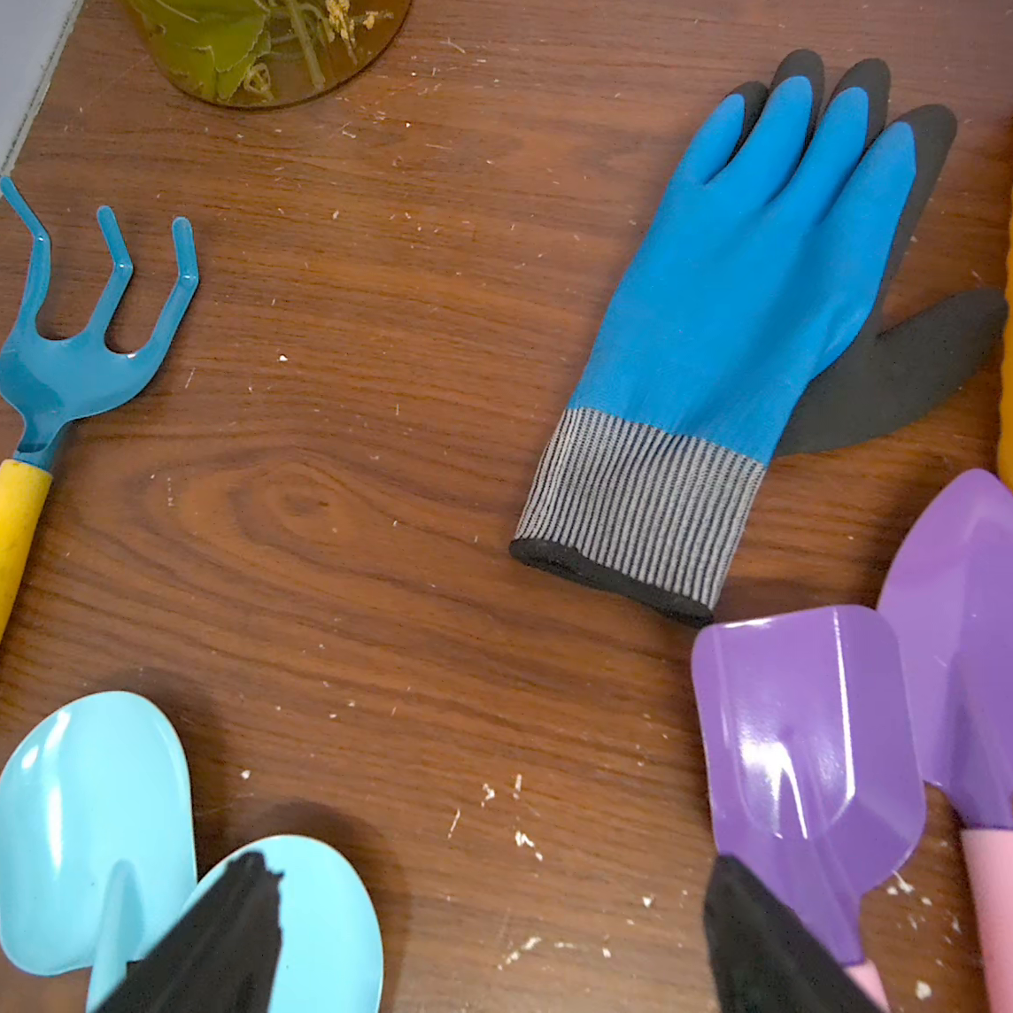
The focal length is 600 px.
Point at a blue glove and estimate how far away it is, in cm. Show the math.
Position in the image: (753, 284)
Endpoints: (608, 589), (864, 62)
Apparent size = √((864 - 608)² + (589 - 62)²) = 586 px
Physical size ≈ 23.9 cm
Distance = focal length × physical size / apparent size = 600 × 23.9 / 586 = 24.5 cm
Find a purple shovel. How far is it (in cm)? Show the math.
Position in the image: (818, 808)
Endpoints: (714, 828), (923, 798)
Apparent size = √((923 - 714)² + (828 - 798)²) = 211 px
Physical size ≈ 6.8 cm
Distance = focal length × physical size / apparent size = 600 × 6.8 / 211 = 19.3 cm
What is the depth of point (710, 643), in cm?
19.7
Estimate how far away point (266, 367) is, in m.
0.264
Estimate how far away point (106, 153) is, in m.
0.300
